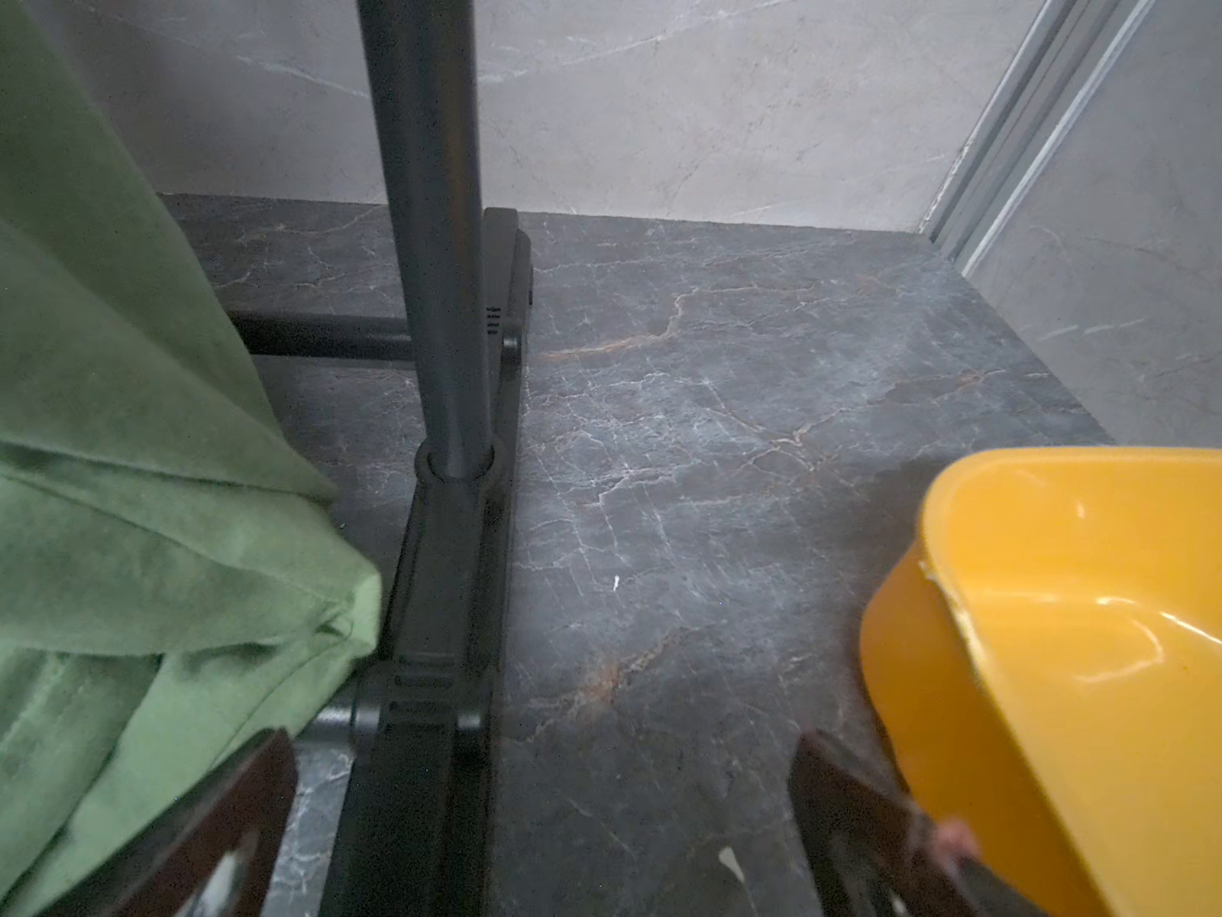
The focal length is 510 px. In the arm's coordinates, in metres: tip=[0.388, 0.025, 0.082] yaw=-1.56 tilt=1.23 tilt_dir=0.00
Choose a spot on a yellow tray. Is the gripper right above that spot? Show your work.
Yellow tray: at (1088, 619)
Going straight down, the gripper lands at: (541, 834)
Gap right in the picture ≈ 0.204 m
Gap up in the picture ≈ 0.065 m
Picture right, in the arm's axes = (cos(yaw), sin(yaw)) = (cos(-1.56), sin(-1.56)) = (0.011, -1.000)
Picture up, in the arm's axes = (-sin(yaw), cos(yaw)) = (1.000, 0.011)
Move = gap right × picture right + gap up × picture up = 0.204 × (0.011, -1.000) + 0.065 × (1.000, 0.011) = (0.067, -0.203) m
Goal = tip + move = (0.388, 0.025) + (0.067, -0.203) = (0.455, -0.178) m
Distance to move = √(0.067² + (-0.203)²) = 0.214 m
Lined up (within 0.02 m)? 0.214 ≥ 0.02, so no
